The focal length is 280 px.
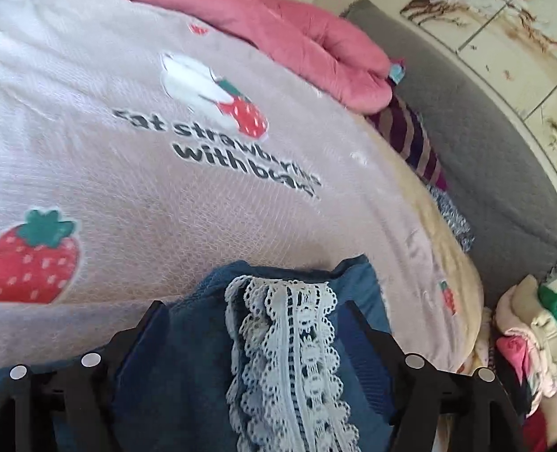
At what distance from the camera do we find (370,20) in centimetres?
146.7

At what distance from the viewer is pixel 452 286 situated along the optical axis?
1.653ft

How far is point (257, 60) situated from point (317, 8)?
623 millimetres

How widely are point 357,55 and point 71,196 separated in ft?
3.400

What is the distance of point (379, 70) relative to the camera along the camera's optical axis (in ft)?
3.002

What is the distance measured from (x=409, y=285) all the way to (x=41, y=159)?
39.4 cm

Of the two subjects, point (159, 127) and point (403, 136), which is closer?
point (159, 127)

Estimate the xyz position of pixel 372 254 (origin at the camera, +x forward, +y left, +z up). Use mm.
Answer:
(300, -107, -31)

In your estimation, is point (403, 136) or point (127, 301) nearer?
point (127, 301)

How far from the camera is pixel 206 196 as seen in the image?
191mm

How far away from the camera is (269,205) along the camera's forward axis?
0.230 m

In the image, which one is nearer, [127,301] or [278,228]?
[127,301]

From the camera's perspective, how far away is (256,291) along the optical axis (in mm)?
137

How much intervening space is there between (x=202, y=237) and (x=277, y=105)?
0.271m

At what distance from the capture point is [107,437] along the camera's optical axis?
0.123 ft

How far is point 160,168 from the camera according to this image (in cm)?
17.6

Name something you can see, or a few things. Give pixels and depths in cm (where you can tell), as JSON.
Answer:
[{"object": "pink duvet", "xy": [274, 20], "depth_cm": 50.0}, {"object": "pants", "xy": [171, 398], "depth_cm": 10.0}, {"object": "lace band", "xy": [287, 353]}, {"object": "grey headboard", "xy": [497, 176]}]

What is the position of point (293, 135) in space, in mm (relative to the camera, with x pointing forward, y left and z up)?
(343, -20, 117)
